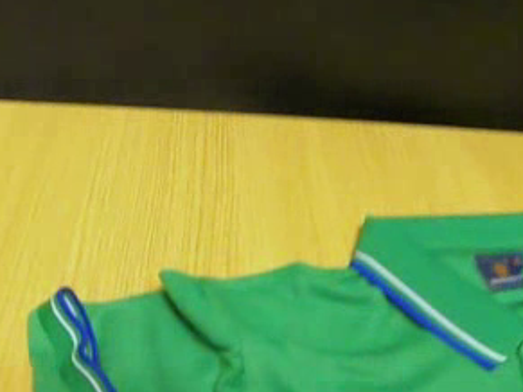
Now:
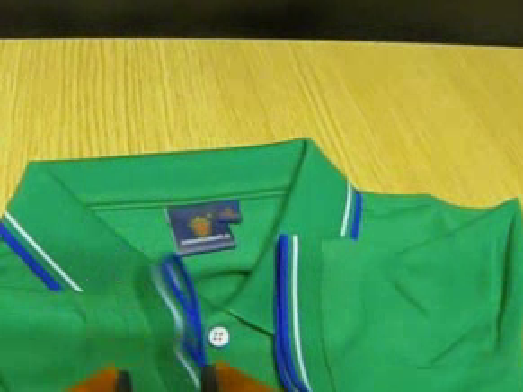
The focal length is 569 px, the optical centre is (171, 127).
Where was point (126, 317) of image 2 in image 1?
[469, 333]
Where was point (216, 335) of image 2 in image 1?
out of view
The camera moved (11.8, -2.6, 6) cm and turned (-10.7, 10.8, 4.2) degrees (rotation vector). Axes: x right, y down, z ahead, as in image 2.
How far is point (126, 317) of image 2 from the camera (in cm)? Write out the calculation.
In image 1: (469, 333)
Lens distortion: too large to triangulate
Estimated depth ≈ 21.0 cm
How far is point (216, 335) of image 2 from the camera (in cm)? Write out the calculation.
In image 1: out of view, so can't triangulate
Estimated depth ≈ 20.8 cm
